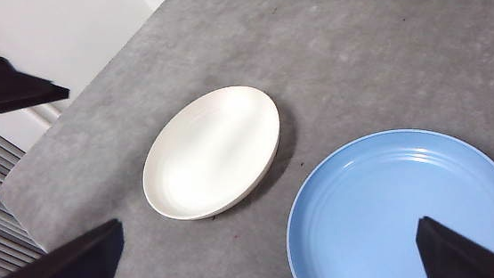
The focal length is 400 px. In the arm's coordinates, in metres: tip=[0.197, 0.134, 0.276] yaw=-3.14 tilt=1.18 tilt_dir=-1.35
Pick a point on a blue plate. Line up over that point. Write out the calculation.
Blue plate: pixel (405, 233)
Going straight down, the gripper lands: below the image
Offset right in the image: about 0.010 m
Offset up in the image: about 0.121 m
Image right, in the arm's axes = (cos(yaw), sin(yaw)) = (cos(-3.14), sin(-3.14)) = (-1.000, -0.002)
Image up, in the arm's axes = (-sin(yaw), cos(yaw)) = (0.002, -1.000)
Move = offset right * image right + offset up * image up = 0.010 * (-1.000, -0.002) + 0.121 * (0.002, -1.000) = (-0.010, -0.121) m
New position = tip + move = (0.197, 0.134) + (-0.010, -0.121) = (0.187, 0.013) m
Distance to move = sqrt((-0.010)^2 + (-0.121)^2) = 0.121 m
Already lined up (within 0.02 m)? 0.121 >= 0.02, so no
